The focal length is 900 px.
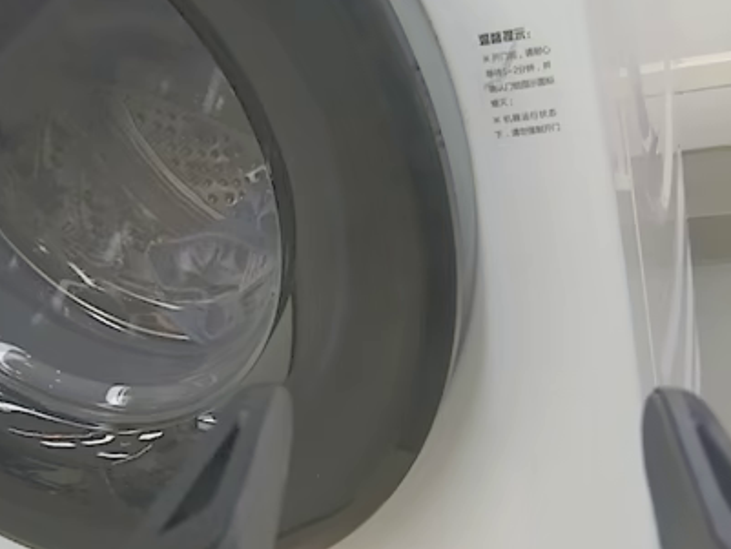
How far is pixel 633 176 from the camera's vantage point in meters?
0.429

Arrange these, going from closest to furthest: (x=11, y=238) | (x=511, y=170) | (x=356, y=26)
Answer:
(x=356, y=26) → (x=511, y=170) → (x=11, y=238)

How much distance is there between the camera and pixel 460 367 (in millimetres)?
456

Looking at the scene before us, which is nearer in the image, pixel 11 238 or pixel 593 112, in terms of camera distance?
pixel 593 112

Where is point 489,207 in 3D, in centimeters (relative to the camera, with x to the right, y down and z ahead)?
(5.6, -3.1, 41.2)

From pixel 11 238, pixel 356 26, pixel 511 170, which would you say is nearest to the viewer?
pixel 356 26

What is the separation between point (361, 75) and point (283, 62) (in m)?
0.036

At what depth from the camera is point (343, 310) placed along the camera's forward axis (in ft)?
1.349

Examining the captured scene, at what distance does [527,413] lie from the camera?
17.94 inches

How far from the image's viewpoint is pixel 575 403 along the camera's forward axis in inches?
17.50

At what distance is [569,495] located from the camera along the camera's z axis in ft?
1.549

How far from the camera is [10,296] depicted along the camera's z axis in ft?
1.989

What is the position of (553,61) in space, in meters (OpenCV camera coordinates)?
(0.077, -0.088, 0.373)

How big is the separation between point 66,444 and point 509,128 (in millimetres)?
344

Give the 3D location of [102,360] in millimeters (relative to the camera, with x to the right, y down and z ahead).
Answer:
(-172, 57, 593)

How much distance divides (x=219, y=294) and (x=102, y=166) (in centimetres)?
10.1

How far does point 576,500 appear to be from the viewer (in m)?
0.472

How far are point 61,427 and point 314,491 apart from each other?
0.628ft

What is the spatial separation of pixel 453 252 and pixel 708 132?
1.098 m

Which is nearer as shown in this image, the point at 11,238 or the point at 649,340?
the point at 649,340

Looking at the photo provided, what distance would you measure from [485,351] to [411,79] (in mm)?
153

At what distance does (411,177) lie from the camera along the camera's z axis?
36.5 cm
